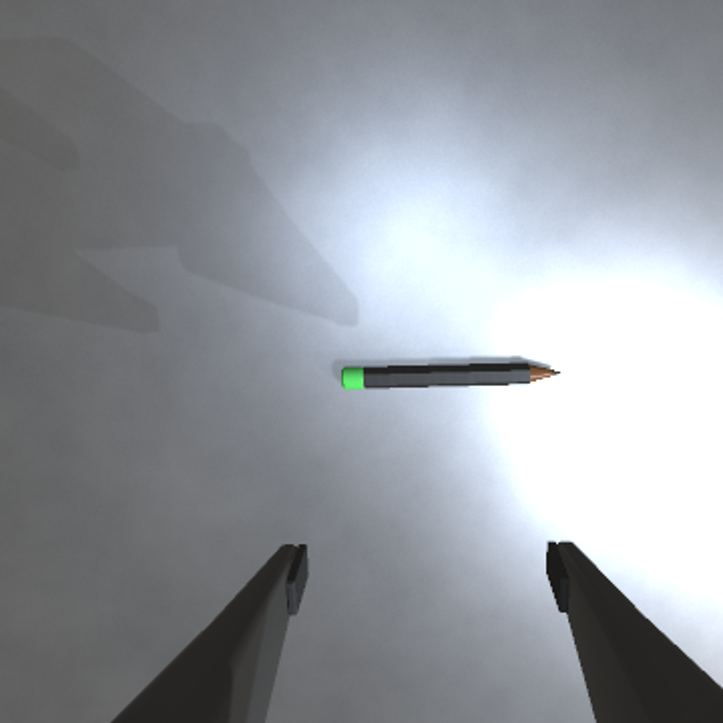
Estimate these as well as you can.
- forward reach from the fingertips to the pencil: 10.1 cm
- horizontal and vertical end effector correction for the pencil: right by 0.7 cm; up by 1.9 cm
